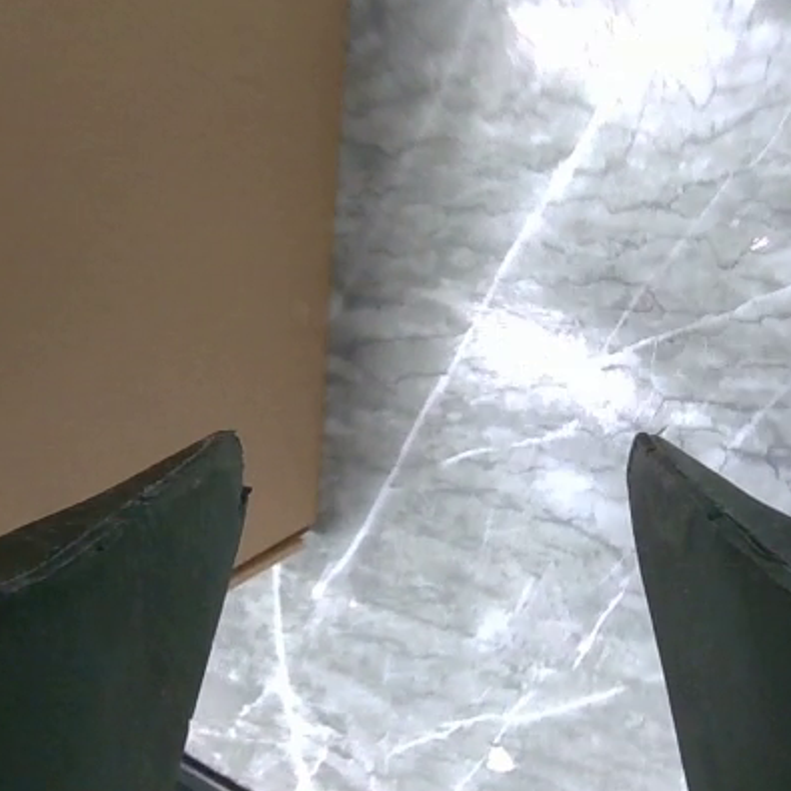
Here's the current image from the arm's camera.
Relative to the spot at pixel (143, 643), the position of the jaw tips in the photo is higher.
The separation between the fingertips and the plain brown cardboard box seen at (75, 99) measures 99 mm.
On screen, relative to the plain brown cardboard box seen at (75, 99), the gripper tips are lower.
